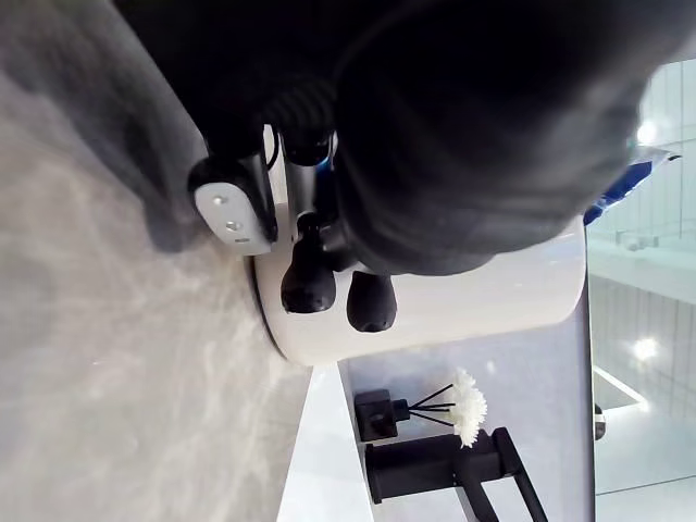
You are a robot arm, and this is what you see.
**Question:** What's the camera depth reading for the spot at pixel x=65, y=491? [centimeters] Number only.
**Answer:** 6.2

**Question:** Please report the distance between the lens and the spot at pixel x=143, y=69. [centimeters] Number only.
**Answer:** 9.1

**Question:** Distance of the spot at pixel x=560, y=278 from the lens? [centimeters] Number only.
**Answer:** 16.3

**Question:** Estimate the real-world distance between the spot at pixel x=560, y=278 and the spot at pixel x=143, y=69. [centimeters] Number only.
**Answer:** 18.7

